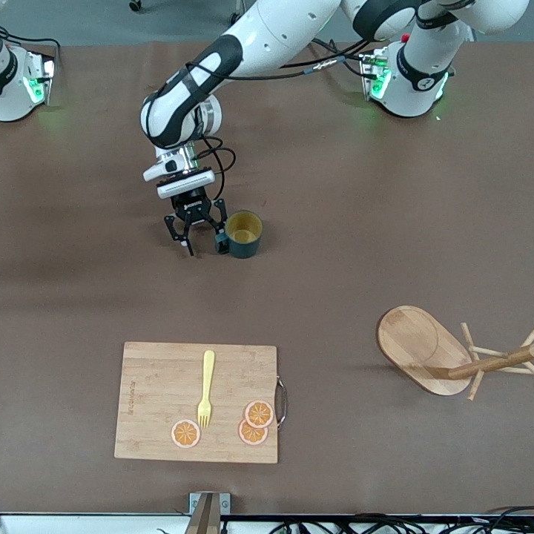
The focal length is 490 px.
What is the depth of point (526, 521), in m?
0.937
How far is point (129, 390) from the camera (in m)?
1.029
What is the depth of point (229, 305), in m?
1.106
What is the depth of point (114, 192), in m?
1.219
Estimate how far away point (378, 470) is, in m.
0.977
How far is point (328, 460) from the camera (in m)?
0.986
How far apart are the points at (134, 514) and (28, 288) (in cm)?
54.1
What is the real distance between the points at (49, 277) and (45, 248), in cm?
7.2
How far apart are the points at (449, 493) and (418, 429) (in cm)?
12.8
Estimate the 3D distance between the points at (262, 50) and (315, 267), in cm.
51.3
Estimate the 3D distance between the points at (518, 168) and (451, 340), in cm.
50.1
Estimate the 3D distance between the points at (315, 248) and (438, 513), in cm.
59.2
